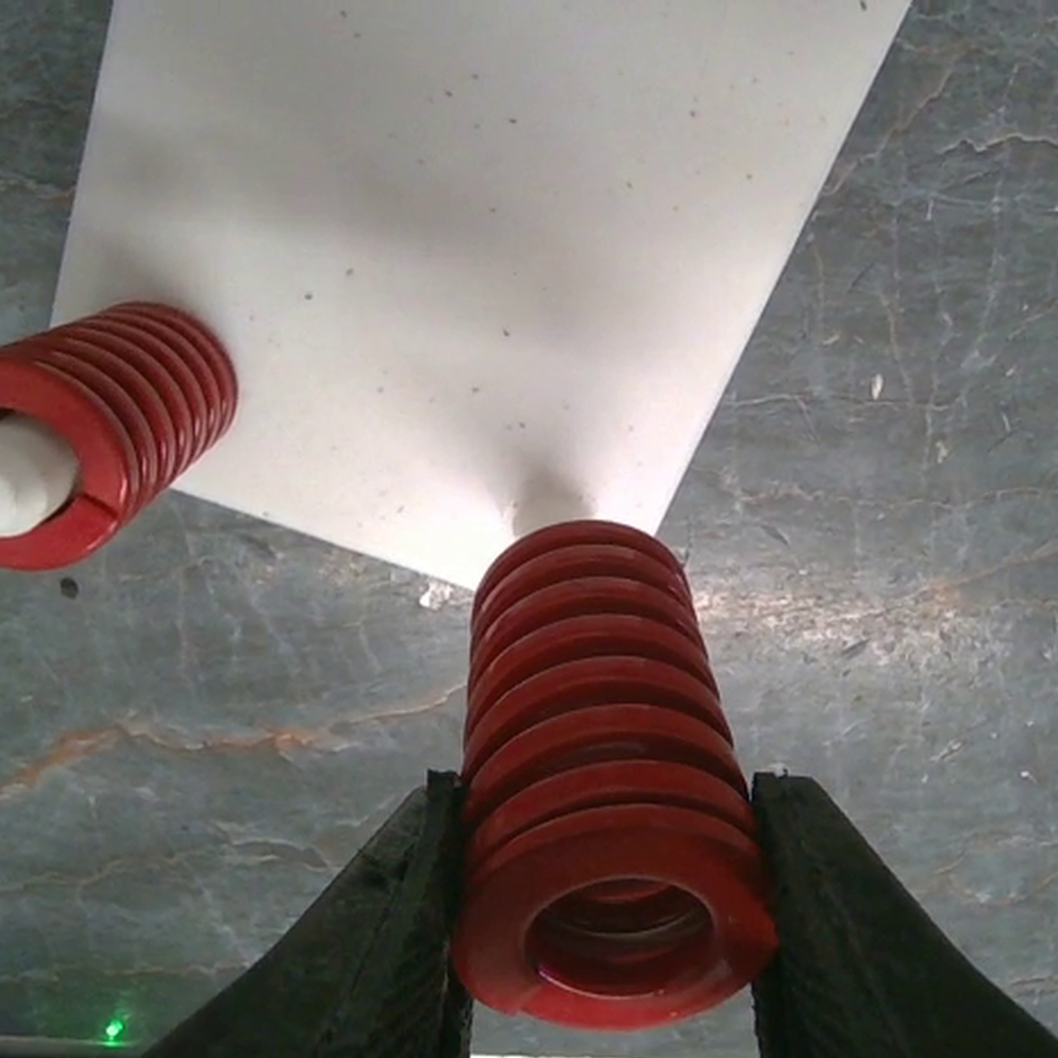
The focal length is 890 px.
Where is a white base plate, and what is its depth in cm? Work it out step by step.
Location: (480, 237)
Opposite edges: (60, 292), (768, 292)
Span in the image = 768 - 60 = 708 px
Real span ≈ 13.0 cm
Distance from the camera = focal length · real span / span in the image = 890 · 13.0 / 708 = 16.3 cm
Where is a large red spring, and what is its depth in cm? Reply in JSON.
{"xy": [616, 913], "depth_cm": 9.4}
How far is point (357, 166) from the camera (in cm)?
15.5
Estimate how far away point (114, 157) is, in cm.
15.1
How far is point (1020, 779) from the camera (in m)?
0.242
